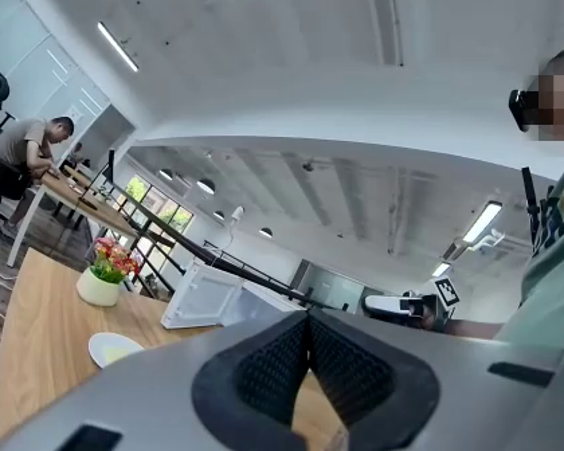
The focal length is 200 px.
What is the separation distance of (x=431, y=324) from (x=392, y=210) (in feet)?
14.254

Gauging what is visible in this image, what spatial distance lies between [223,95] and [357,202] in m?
3.713

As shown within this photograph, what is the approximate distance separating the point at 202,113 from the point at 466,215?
506.0 centimetres

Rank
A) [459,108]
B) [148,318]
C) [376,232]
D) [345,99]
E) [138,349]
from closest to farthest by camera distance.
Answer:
[138,349], [148,318], [459,108], [345,99], [376,232]

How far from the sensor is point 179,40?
8.977 ft

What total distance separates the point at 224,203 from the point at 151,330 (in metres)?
7.555

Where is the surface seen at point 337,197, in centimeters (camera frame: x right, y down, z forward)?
(138.9, -68.2, 490.4)

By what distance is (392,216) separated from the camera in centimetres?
424.1

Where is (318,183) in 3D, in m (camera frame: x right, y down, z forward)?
(0.882, -1.015, 4.743)

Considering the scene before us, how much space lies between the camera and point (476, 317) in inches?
141.98

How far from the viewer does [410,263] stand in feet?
18.128

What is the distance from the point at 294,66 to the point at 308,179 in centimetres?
270.8

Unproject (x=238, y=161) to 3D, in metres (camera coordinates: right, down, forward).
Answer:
(-1.227, -1.749, 5.425)

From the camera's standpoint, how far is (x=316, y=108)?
174.6 centimetres

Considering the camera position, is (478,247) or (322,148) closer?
(322,148)

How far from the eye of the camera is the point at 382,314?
0.298m

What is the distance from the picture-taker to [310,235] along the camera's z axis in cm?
704.2

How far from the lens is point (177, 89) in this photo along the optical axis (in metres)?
3.959

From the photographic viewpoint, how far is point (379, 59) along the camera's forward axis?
1.593 m

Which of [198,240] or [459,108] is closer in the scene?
[459,108]

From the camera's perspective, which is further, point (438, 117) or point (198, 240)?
point (198, 240)

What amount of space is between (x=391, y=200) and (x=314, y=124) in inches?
120.44

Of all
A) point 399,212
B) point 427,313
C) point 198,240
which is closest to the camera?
point 427,313
